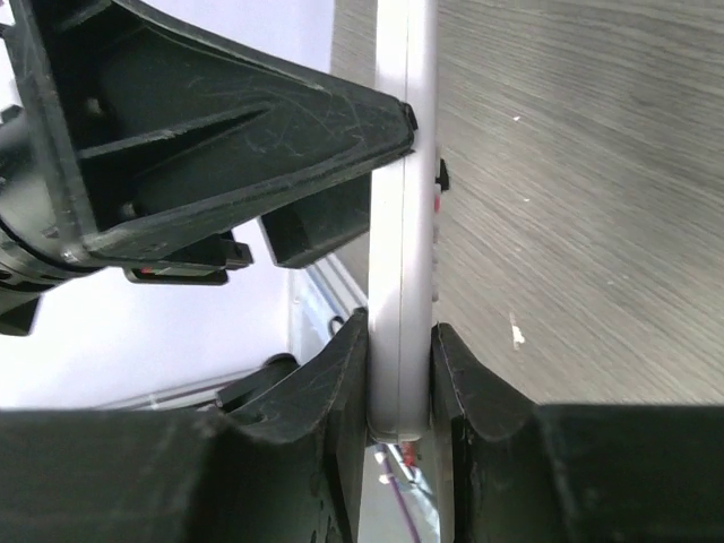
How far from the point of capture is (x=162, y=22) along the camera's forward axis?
0.426ft

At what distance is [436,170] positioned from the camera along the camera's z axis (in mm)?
127

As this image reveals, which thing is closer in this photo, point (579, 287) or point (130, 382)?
point (579, 287)

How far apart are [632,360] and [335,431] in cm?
18.8

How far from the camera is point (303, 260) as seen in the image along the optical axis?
20.1 cm

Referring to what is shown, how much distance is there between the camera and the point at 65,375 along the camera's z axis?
647mm

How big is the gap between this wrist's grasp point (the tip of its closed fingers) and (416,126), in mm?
60

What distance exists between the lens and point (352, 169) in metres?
0.120

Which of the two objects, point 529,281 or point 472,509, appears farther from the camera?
point 529,281

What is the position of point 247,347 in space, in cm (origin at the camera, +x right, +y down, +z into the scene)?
(-16.8, 11.4, 74.8)

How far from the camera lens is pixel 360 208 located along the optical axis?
18.9cm

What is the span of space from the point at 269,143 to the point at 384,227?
35mm

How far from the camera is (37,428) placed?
35mm

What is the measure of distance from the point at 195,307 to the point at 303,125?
1.968 ft

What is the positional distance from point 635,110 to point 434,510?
0.356 m

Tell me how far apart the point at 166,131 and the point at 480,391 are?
9.7 centimetres

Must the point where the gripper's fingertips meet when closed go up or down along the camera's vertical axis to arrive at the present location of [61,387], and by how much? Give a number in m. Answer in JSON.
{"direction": "down", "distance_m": 0.129}

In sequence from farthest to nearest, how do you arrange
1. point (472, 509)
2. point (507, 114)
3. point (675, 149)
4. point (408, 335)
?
1. point (507, 114)
2. point (675, 149)
3. point (408, 335)
4. point (472, 509)

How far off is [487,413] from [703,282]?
16.0cm

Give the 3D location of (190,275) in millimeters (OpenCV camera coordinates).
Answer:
(-59, 1, 175)

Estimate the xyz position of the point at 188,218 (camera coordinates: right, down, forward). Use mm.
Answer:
(-41, -13, 121)

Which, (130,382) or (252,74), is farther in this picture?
(130,382)

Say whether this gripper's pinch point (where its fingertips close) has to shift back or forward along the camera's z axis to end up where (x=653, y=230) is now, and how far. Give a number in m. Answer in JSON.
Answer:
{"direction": "forward", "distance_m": 0.050}

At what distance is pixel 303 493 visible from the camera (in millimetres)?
62

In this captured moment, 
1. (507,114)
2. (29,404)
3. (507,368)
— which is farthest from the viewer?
(29,404)

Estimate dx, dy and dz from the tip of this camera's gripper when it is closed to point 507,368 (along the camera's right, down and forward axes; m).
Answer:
(0.081, 0.044, 0.155)

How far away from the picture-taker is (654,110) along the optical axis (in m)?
0.190
